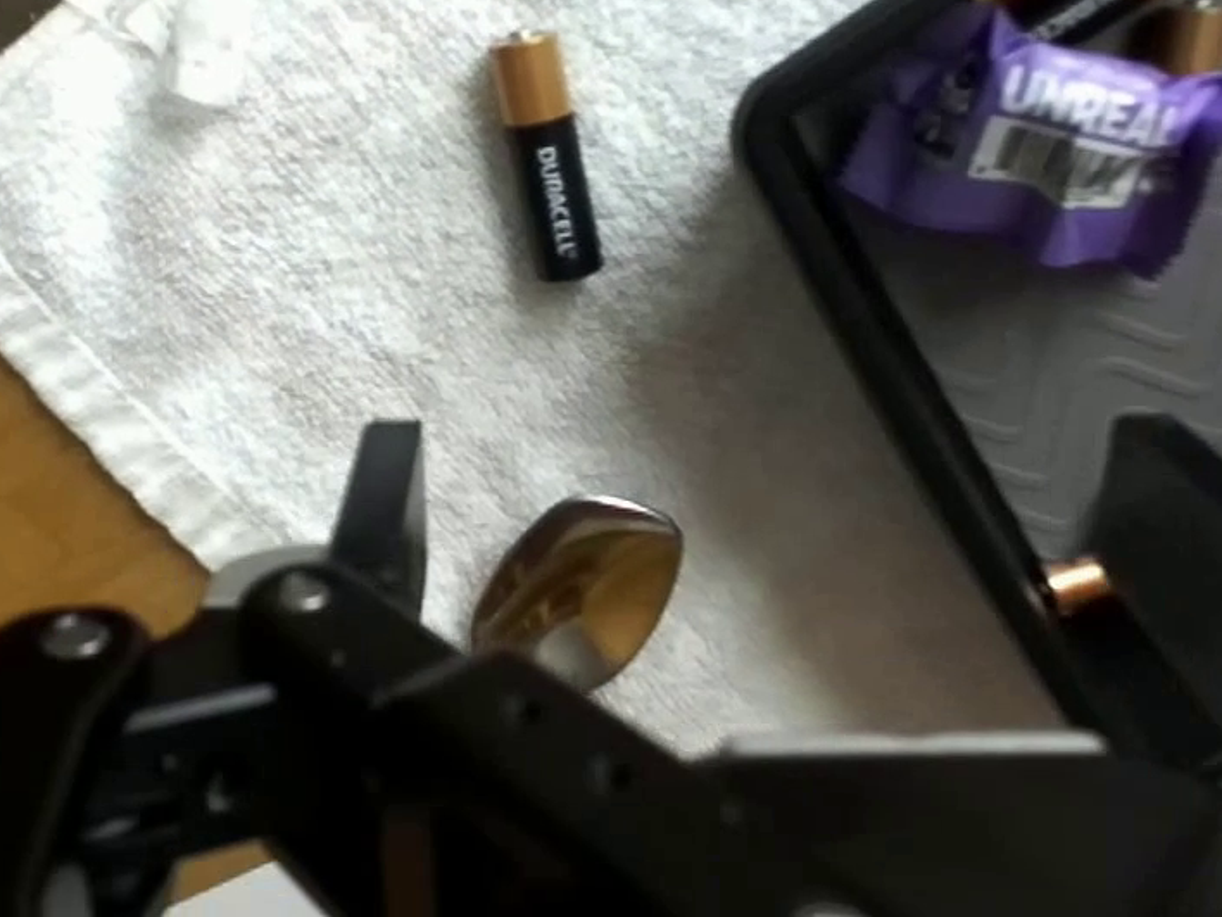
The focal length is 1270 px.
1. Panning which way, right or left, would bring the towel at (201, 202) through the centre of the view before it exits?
left
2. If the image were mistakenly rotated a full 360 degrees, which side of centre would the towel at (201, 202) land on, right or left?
left
